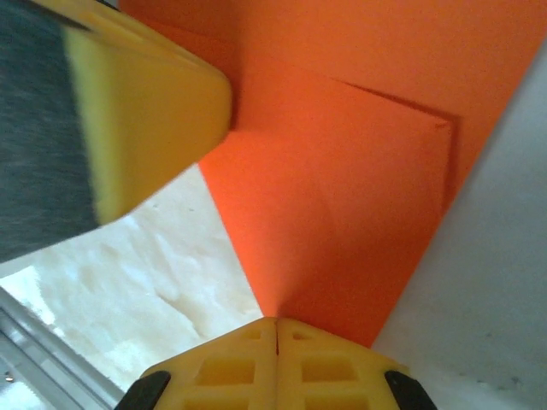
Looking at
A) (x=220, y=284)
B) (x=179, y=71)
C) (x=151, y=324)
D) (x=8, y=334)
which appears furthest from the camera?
(x=8, y=334)

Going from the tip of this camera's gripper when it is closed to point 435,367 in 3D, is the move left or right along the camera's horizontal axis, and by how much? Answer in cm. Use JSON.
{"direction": "right", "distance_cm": 3.9}

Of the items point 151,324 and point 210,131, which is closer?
point 210,131

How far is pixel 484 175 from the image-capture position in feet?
0.208

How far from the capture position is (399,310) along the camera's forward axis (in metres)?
0.081

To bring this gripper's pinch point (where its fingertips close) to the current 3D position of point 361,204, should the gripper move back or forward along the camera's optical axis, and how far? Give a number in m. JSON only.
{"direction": "back", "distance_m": 0.017}

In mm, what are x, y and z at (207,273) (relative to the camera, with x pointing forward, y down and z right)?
(112, 22, -22)

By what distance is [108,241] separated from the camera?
0.137 metres

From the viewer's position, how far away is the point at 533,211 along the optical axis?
61mm

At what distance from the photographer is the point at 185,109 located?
0.226ft

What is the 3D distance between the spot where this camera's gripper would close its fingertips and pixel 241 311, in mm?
20

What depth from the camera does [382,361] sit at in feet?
0.219

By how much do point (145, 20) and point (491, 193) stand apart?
9.5 centimetres

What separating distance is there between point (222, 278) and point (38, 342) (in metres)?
0.191

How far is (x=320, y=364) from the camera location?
2.82 inches

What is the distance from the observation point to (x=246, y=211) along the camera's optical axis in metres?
0.094

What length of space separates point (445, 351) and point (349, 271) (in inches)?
1.13

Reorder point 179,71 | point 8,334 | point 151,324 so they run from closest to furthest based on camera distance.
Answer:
1. point 179,71
2. point 151,324
3. point 8,334

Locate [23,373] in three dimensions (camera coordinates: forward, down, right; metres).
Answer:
(0.249, 0.124, -0.187)

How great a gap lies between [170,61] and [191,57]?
0.053 feet

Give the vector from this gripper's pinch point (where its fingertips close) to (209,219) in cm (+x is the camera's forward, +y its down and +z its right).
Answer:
(1.0, -3.2, -2.0)

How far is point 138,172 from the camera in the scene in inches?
2.54

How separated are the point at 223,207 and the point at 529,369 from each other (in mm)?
82

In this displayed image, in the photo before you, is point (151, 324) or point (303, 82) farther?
point (151, 324)

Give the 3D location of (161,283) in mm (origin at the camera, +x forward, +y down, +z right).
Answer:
(127, 28, -43)

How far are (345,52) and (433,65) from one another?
0.057 feet

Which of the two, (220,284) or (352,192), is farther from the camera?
(220,284)
